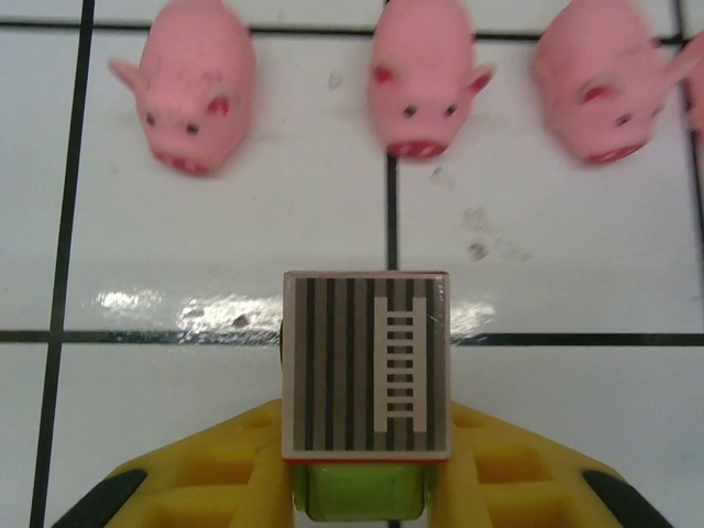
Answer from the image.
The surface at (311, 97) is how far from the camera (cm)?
14.0 cm

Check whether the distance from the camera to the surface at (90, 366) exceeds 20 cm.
No

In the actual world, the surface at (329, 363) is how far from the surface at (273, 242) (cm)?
7.3 cm

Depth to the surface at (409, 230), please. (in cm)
13.5 cm

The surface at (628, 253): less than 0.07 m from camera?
No

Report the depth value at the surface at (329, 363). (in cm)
6.7 cm

